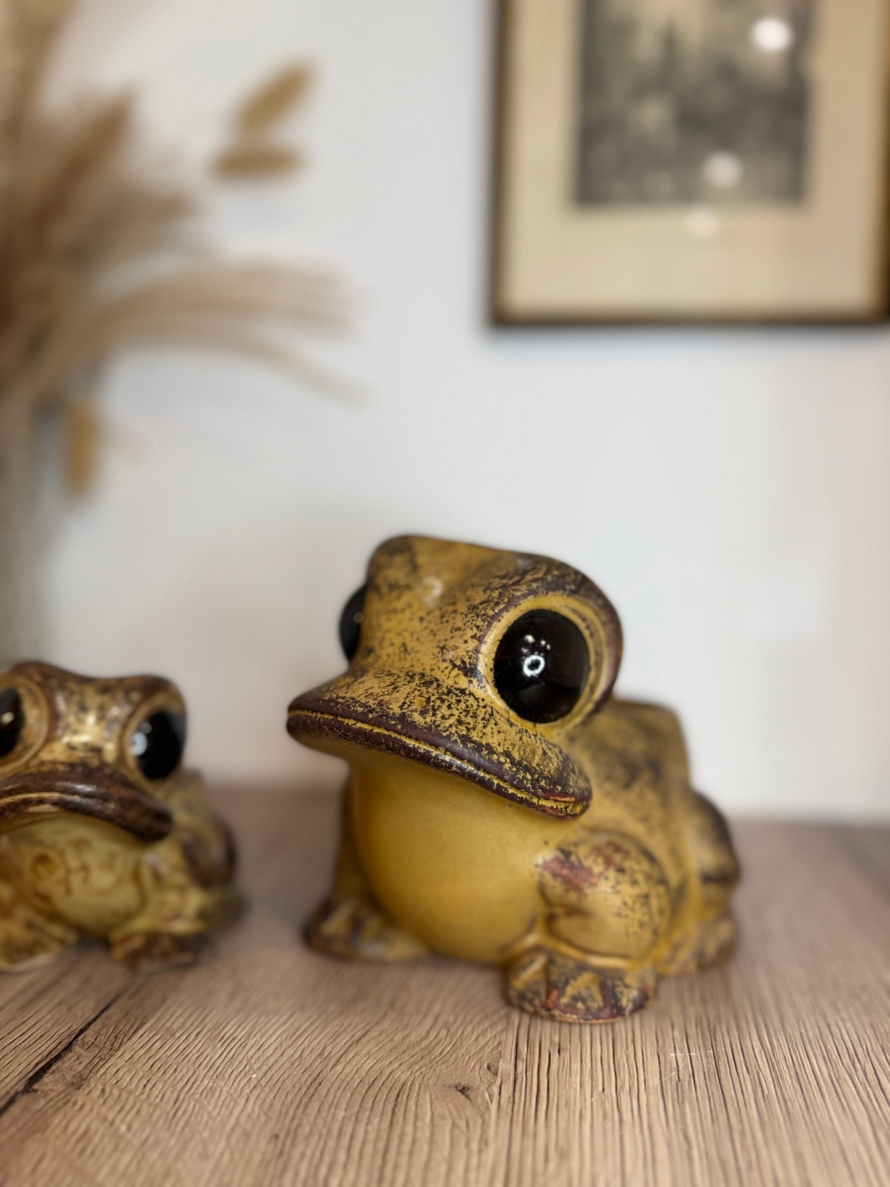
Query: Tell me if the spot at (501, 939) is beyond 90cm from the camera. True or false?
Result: false
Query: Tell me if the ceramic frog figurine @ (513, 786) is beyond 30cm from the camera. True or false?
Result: true
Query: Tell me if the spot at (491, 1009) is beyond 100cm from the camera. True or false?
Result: false
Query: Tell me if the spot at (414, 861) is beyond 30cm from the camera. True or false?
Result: true
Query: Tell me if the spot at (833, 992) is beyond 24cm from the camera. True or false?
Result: true
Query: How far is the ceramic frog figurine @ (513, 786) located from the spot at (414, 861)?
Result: about 4.8cm
